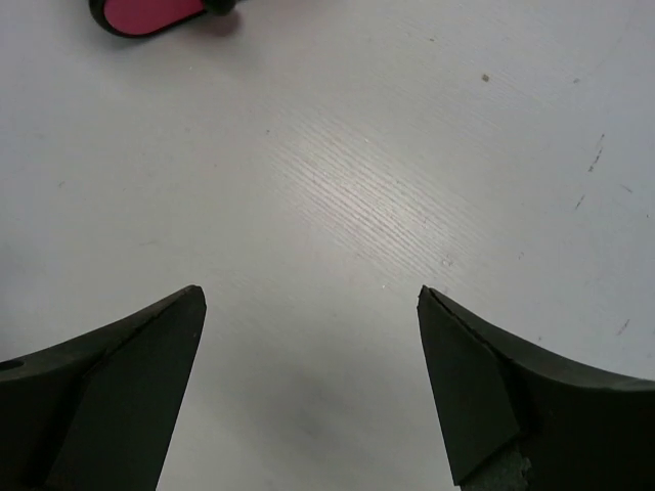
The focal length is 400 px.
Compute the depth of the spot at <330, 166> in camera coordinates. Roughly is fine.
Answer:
about 0.34 metres
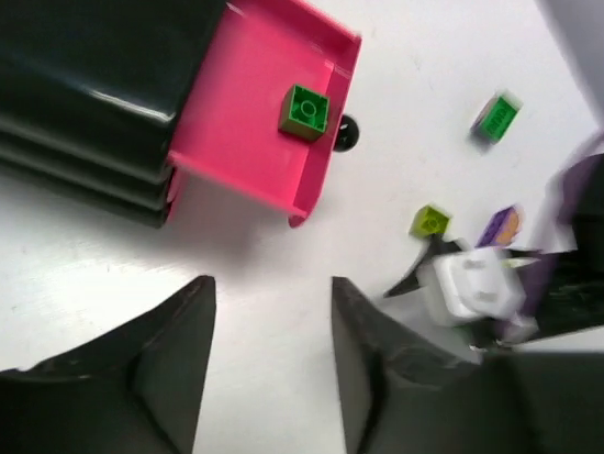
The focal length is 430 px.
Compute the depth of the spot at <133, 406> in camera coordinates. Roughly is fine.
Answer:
about 0.07 metres
